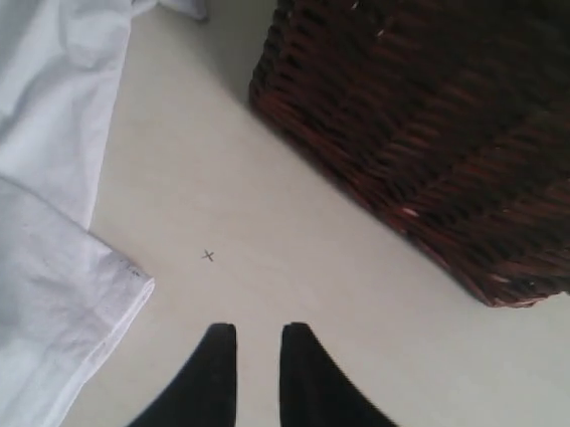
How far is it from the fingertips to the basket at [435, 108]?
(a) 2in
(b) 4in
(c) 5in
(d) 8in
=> d
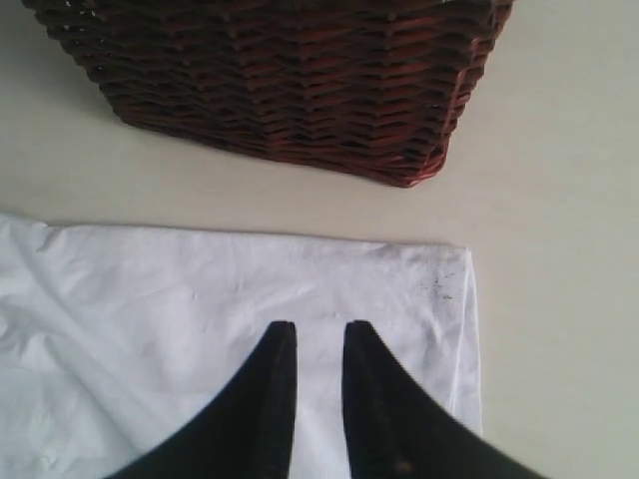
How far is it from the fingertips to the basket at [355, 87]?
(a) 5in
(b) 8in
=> b
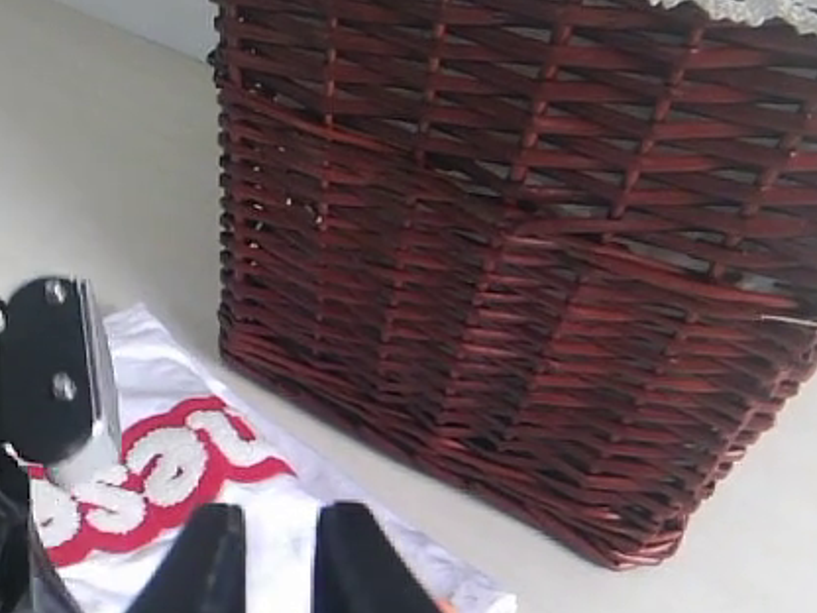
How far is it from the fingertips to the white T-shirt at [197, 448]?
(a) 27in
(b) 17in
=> b
